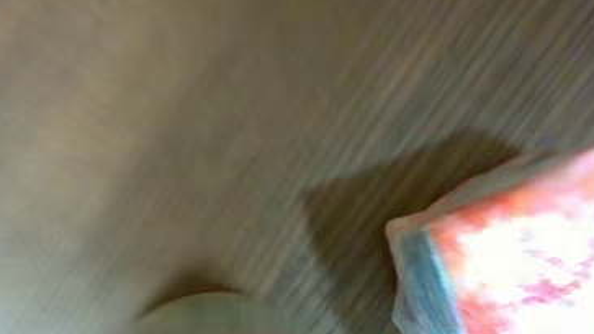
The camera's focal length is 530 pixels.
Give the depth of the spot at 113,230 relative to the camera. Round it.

0.14 metres.

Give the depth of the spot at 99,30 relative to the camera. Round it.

0.14 metres.

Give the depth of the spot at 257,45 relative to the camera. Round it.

0.15 metres.

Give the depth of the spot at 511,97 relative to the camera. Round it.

0.17 metres.

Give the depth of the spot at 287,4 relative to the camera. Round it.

0.15 metres.

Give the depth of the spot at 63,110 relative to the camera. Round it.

0.14 metres.

